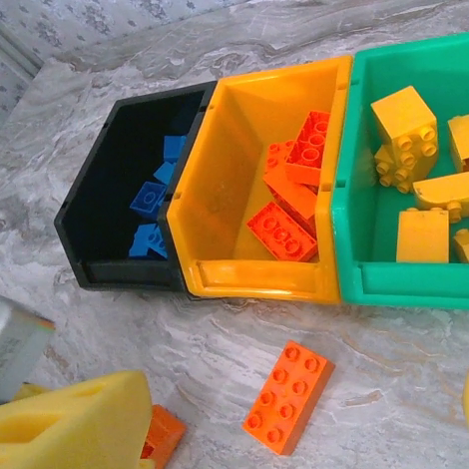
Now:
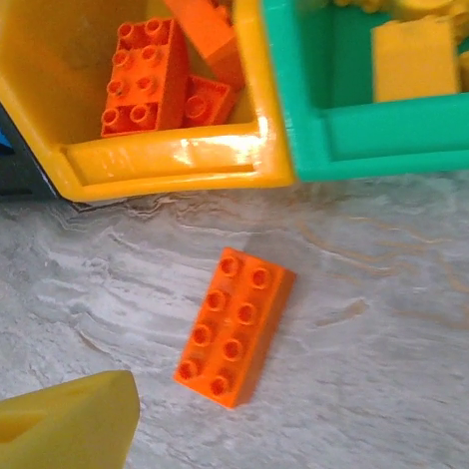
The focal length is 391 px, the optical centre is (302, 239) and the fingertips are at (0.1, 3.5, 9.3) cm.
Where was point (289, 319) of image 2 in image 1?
[326, 398]
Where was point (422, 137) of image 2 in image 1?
[422, 286]
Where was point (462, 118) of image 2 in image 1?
[447, 278]
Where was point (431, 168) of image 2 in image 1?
[430, 306]
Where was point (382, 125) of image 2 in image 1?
[397, 276]
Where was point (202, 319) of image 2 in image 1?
[267, 387]
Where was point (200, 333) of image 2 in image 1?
[265, 397]
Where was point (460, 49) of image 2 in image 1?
[458, 227]
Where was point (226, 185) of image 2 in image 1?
[295, 298]
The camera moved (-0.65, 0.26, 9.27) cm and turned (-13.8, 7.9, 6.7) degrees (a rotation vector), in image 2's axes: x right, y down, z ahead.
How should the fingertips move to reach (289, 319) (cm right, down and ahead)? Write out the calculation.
In image 1: (326, 398)
Lens distortion: small
With the camera's turn undone = (326, 398) rotated by (13.8, -7.9, -6.7) degrees = (284, 296)
Disparity in y = 296 - 319 = -23 px
Pixels from centre = 296 - 239 = 57 px
Depth = (focal length * move down - pixels from centre * move ahead) / disparity = (391 * 0.26 - 57 * 9.27) / (-23) = (101.66 - 528.39) / (-23) = -426.73 / (-23) = 18.6 cm
Right of the camera = (x - centre x) * depth / focal length = (289 - 302) * 18.6 / 391 = -0.6 cm
Down from the camera = (y - centre y) * depth / focal length = (319 - 239) * 18.6 / 391 = 3.8 cm
From the fingertips = (right, down, depth) - fingertips = (-0.6, 3.8, 18.6) - (0.1, 3.5, 9.3) = (-0.7, 0.3, 9.3) cm
Between the fingers? no
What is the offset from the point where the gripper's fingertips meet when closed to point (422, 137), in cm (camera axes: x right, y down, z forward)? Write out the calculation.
In image 1: (422, 286)
Lens distortion: small
With the camera's turn undone = (422, 286) rotated by (13.8, -7.9, -6.7) degrees = (364, 181)
Disparity in x = 364 - 422 = -58 px
Pixels from centre = 364 - 302 = 62 px
Depth = (focal length * move right - pixels from centre * move ahead) / disparity = (391 * (-0.65) - 62 * 9.27) / (-58) = (-254.15 - 574.74) / (-58) = -828.89 / (-58) = 14.3 cm
Right of the camera = (x - centre x) * depth / focal length = (422 - 302) * 14.3 / 391 = 4.4 cm
Down from the camera = (y - centre y) * depth / focal length = (137 - 239) * 14.3 / 391 = -3.7 cm
From the fingertips = (right, down, depth) - fingertips = (4.4, -3.7, 14.3) - (0.1, 3.5, 9.3) = (4.3, -7.2, 5.0) cm
Between the fingers? no
